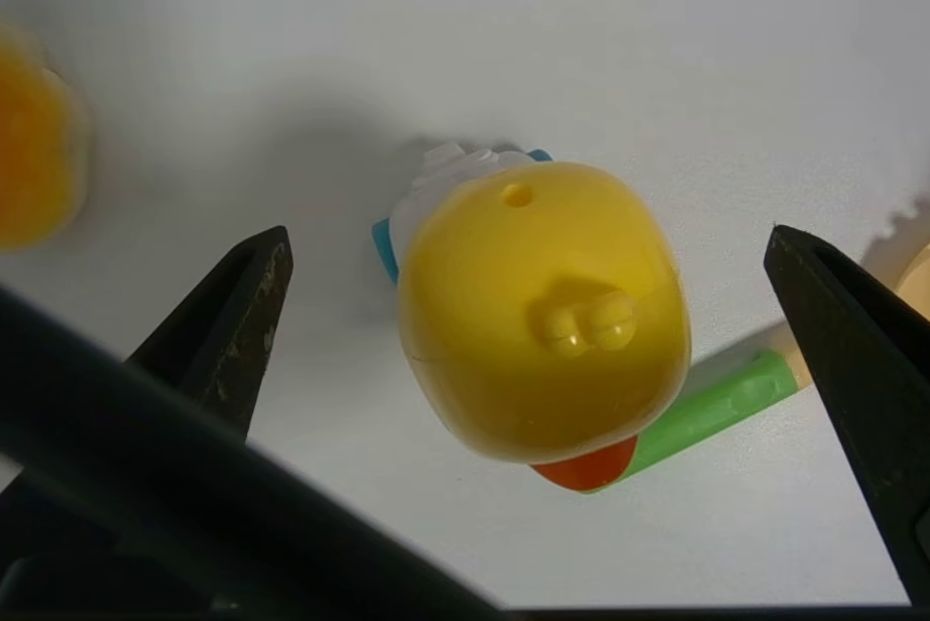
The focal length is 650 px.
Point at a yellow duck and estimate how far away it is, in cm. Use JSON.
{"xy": [546, 334], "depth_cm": 8.9}
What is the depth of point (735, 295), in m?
0.22
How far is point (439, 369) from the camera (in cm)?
10.1
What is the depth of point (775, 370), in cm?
20.5
